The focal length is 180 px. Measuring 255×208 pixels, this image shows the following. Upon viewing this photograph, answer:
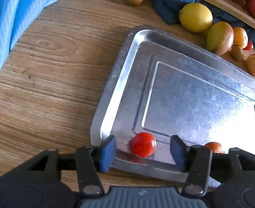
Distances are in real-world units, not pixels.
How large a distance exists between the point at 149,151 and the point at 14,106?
157 millimetres

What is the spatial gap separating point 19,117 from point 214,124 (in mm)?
248

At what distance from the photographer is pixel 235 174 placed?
6.2 centimetres

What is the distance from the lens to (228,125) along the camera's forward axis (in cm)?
22.4

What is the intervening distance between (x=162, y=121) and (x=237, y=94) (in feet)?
0.51

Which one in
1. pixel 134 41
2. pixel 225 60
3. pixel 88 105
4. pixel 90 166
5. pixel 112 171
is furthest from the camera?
pixel 225 60

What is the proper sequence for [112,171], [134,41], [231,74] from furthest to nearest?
[231,74] > [134,41] > [112,171]

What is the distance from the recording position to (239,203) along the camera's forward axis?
43 millimetres

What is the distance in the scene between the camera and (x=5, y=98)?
0.554 feet

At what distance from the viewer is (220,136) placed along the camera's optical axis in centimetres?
21.4

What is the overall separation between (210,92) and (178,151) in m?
0.16

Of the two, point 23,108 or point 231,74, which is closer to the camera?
point 23,108

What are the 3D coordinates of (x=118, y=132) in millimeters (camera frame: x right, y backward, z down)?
(-10, -186, 31)

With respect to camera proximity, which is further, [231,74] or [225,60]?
[225,60]

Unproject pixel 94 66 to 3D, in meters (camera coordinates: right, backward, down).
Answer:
(-0.042, -0.212, -0.046)

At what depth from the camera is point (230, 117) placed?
23.0 cm

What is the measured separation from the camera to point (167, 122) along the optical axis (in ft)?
0.67

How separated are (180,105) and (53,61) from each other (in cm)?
17.3

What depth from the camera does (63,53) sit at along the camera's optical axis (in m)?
0.21

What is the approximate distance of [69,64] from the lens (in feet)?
0.67

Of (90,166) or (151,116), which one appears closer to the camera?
(90,166)

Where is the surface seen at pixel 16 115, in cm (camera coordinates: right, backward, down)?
(-12.4, -16.6, 1.4)

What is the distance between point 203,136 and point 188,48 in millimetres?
135
